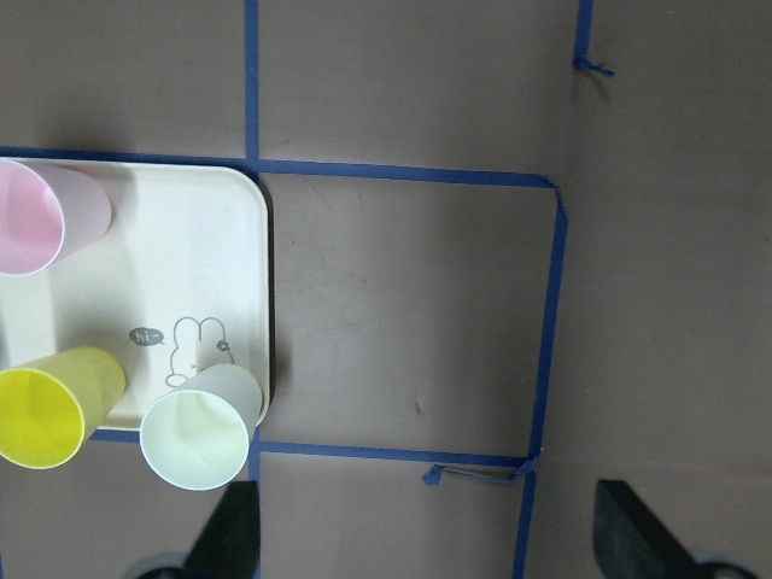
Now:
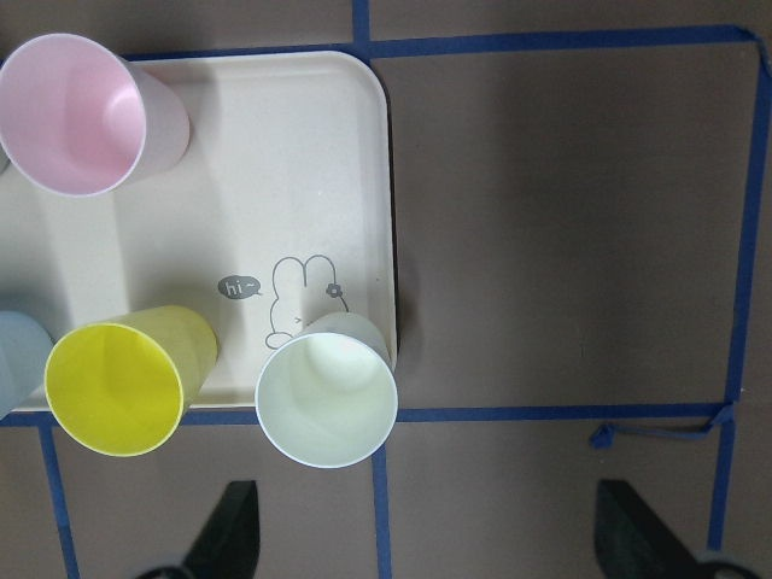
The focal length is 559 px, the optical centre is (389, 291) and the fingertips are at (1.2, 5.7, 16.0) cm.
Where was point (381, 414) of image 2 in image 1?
[241, 452]
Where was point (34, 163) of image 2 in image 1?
out of view
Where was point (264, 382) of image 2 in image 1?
[149, 422]
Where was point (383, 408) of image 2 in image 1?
[243, 447]
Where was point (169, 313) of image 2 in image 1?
[84, 356]
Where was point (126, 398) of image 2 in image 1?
[44, 421]
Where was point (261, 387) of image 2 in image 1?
[145, 425]
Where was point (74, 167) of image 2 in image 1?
[12, 245]
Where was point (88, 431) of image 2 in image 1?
[9, 448]
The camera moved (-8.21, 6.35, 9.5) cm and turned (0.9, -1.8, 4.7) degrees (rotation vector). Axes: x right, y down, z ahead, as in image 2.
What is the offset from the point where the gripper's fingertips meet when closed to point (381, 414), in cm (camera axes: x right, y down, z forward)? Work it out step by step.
Same point in image 1: (241, 452)
Lens distortion: small
Without the rotation = (241, 452) rotated by (-0.9, 1.8, -4.7) degrees = (273, 471)
Disparity in x = 273 - 381 = -108 px
Pixels from centre = 273 - 389 = -116 px
Depth = (focal length · move right - pixels from centre · move ahead) / disparity = (559 · (-8.21) - (-116) · 9.5) / (-108) = (-4589.39 - (-1102)) / (-108) = -3487.39 / (-108) = 32.3 cm
Right of the camera = (x - centre x) · depth / focal length = (381 - 389) · 32.3 / 559 = -0.5 cm
Down from the camera = (y - centre y) · depth / focal length = (414 - 291) · 32.3 / 559 = 7.1 cm
From the fingertips = (right, down, depth) - fingertips = (-0.5, 7.1, 32.3) - (1.2, 5.7, 16.0) = (-1.7, 1.4, 16.3) cm
Between the fingers? no
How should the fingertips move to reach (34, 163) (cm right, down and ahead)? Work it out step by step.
Same point in image 1: out of view, so can't triangulate
Estimated depth ≈ 28.5 cm
Right of the camera = (x - centre x) · depth / focal length = (34 - 389) · 28.5 / 559 = -18.1 cm
Down from the camera = (y - centre y) · depth / focal length = (163 - 291) · 28.5 / 559 = -6.5 cm
From the fingertips = (right, down, depth) - fingertips = (-18.1, -6.5, 28.5) - (1.2, 5.7, 16.0) = (-19.3, -12.2, 12.5) cm
Between the fingers? no
